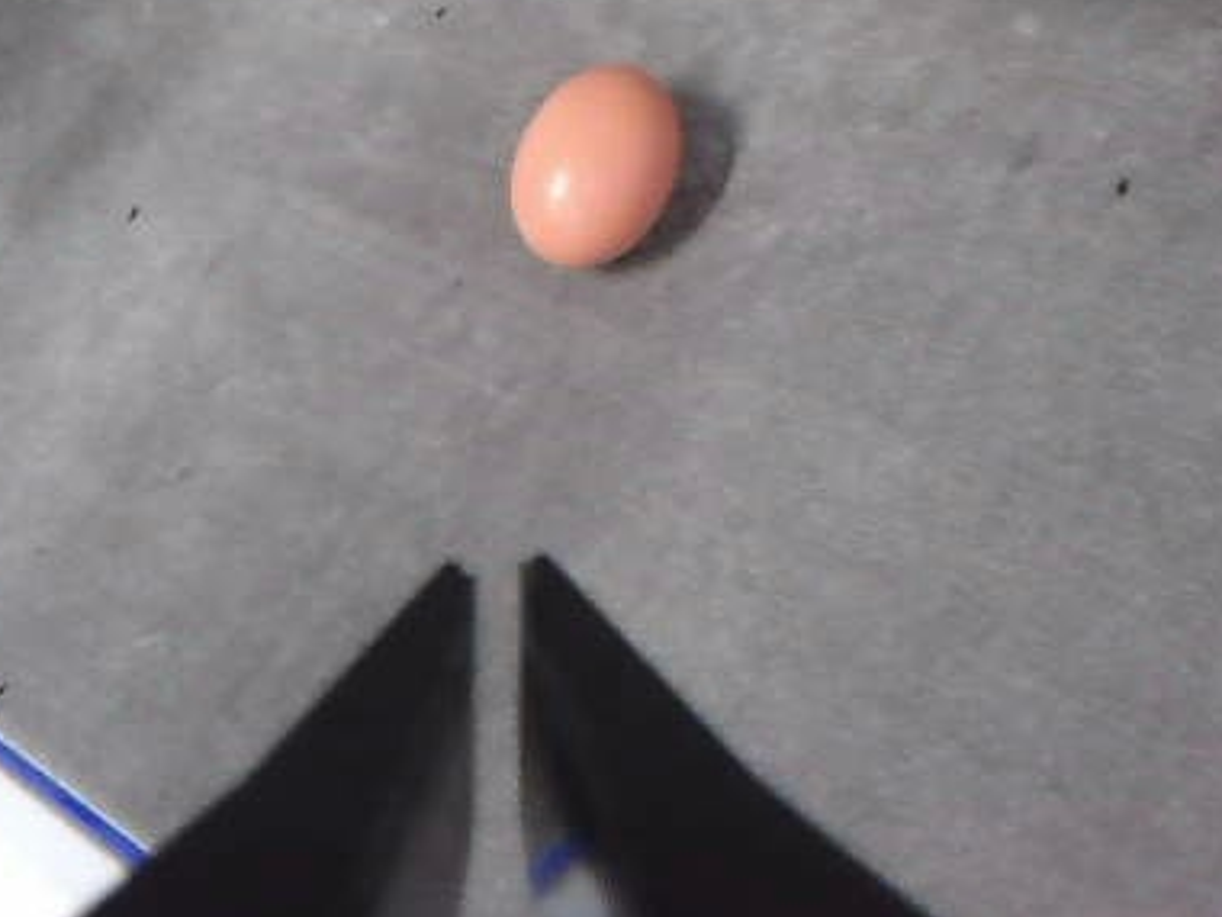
the egg grip opening: 4.4 cm
the egg depth (from camera): 37.8 cm
